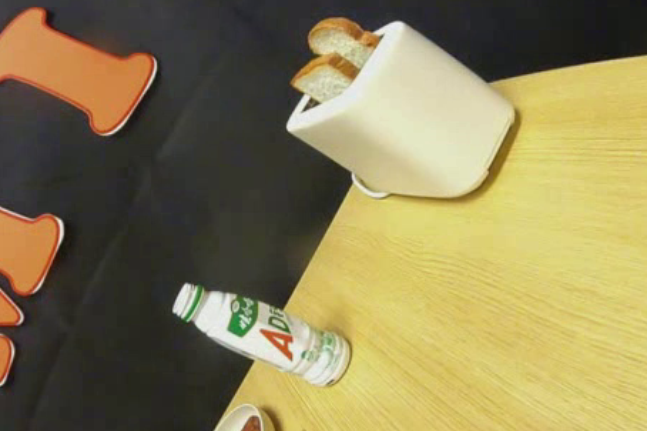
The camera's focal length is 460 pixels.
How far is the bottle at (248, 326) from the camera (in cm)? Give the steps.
Physical span ≈ 17.0 cm
Edge pixels: (177, 298), (347, 366)
Span in the image = √((347 − 177)² + (366 − 298)²) = 183 px
Depth = focal length × physical span / span in the image = 460 × 17.0 / 183 = 42.7 cm
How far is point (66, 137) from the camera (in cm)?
64.2
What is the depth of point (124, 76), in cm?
63.7
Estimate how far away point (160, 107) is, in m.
0.662
